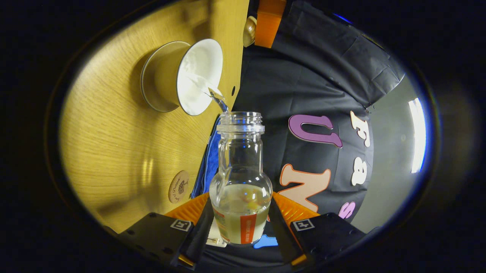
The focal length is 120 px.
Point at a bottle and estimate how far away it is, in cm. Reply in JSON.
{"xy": [240, 186], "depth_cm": 9.4}
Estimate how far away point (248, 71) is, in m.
0.77
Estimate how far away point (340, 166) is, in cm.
58.6
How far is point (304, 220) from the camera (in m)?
0.07
